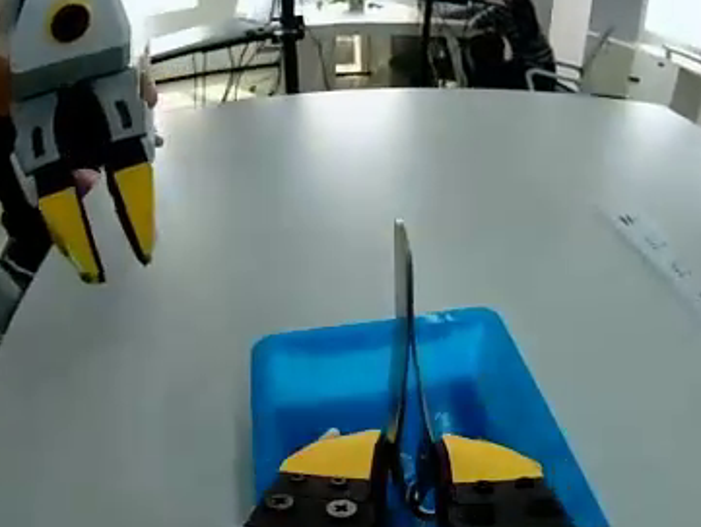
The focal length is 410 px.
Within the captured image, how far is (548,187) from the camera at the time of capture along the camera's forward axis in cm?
40.8

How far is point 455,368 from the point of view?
0.216m

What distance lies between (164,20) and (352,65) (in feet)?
6.757

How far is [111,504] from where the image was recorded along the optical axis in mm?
165

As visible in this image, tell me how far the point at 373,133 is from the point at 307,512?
51.8 cm

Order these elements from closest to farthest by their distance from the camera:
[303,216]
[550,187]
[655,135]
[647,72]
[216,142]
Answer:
[303,216]
[550,187]
[216,142]
[655,135]
[647,72]

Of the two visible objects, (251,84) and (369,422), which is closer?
(369,422)

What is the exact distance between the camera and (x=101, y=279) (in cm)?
15.5

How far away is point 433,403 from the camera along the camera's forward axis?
0.700 ft

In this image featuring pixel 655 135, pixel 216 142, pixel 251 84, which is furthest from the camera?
pixel 251 84

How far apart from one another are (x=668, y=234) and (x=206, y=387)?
43.8 centimetres

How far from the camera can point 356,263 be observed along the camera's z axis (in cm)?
31.7

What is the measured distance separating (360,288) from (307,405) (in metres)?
0.105

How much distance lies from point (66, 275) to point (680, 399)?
497mm

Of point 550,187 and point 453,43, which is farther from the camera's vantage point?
point 453,43

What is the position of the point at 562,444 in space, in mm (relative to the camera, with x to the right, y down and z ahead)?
(81, 73, 136)

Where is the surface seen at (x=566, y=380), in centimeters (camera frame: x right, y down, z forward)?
(12.8, 7.3, 21.8)

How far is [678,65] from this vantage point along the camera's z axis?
1.889 meters

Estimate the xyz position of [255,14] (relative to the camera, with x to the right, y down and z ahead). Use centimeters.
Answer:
(-22.7, -53.2, 76.2)

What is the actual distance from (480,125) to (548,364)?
1.421 ft

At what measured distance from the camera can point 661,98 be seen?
84.27 inches

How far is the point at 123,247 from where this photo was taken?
345mm

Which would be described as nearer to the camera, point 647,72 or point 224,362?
point 224,362
